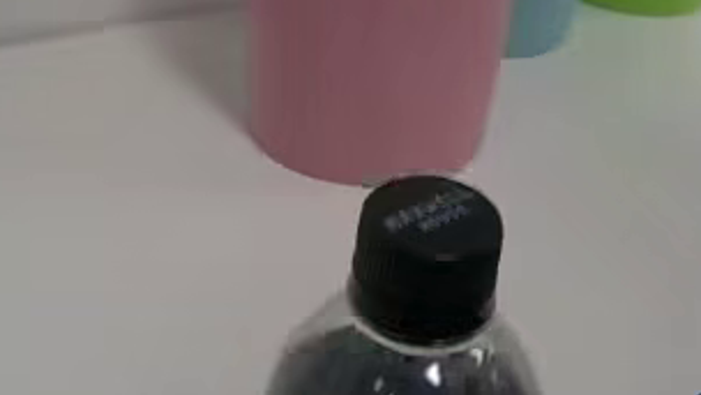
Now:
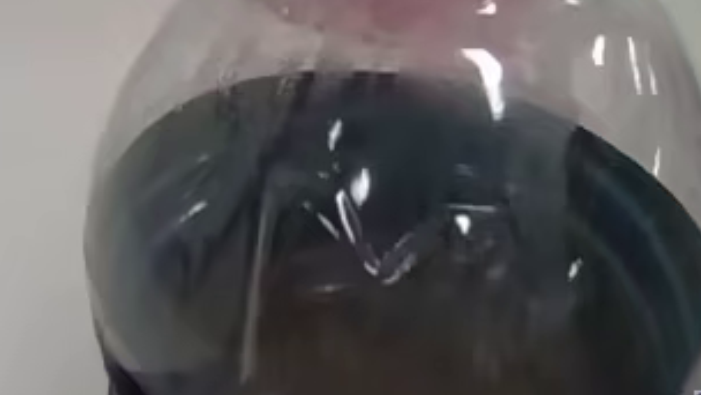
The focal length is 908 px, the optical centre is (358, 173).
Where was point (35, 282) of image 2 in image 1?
out of view
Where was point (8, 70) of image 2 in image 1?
[93, 232]
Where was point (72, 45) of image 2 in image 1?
[137, 208]
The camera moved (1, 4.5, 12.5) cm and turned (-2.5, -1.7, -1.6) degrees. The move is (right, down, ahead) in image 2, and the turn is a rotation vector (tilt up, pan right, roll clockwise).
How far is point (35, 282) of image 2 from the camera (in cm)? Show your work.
In image 1: out of view, so can't triangulate
Depth ≈ 25.5 cm
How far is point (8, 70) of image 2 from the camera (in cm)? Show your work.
In image 1: (93, 232)
Lens distortion: small
Without the rotation = (93, 232) rotated by (2.5, 1.7, 1.6) degrees = (121, 185)
Shift in y = 185 - 70 = 115 px
Pixels from centre = 185 - 173 = 12 px
Depth = (focal length × move down - pixels from centre × move ahead) / shift = (908 × 4.5 - 12 × 12.5) / 115 = (4086 - 150) / 115 = 3936 / 115 = 34.2 cm
